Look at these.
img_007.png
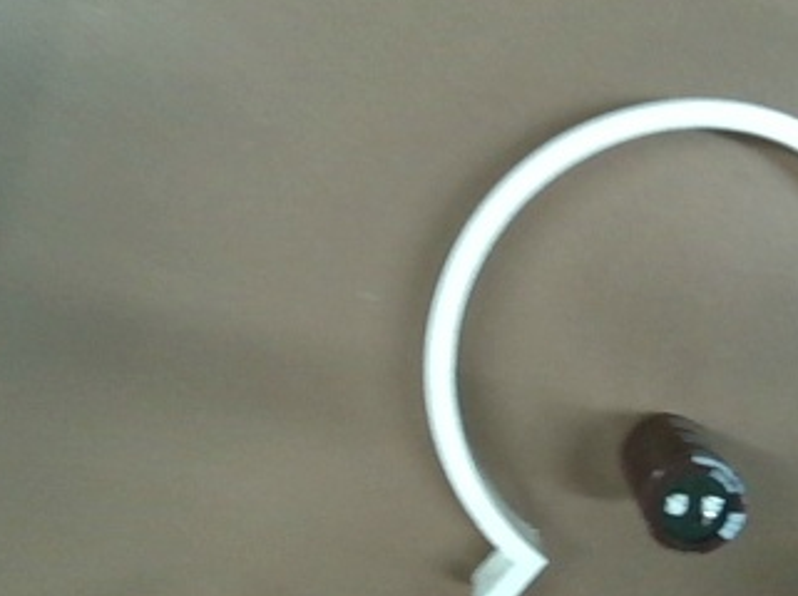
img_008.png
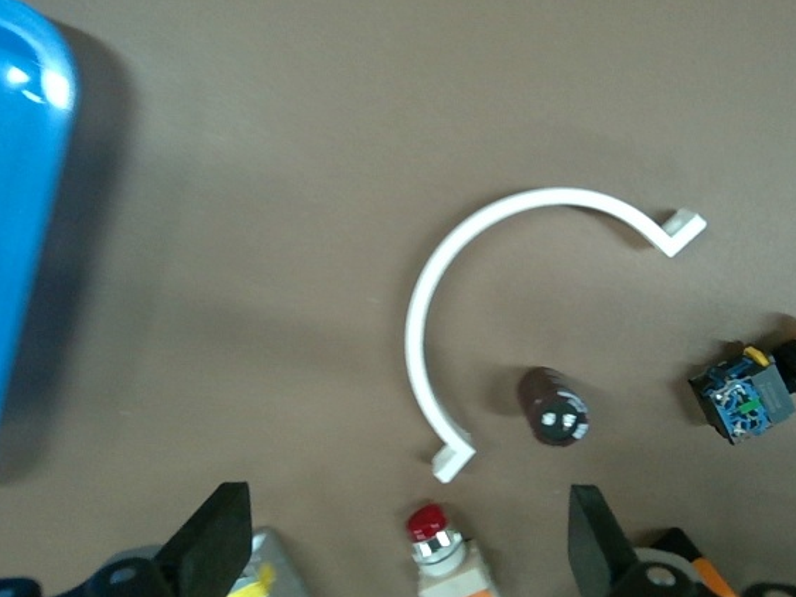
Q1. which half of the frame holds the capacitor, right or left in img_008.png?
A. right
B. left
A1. A

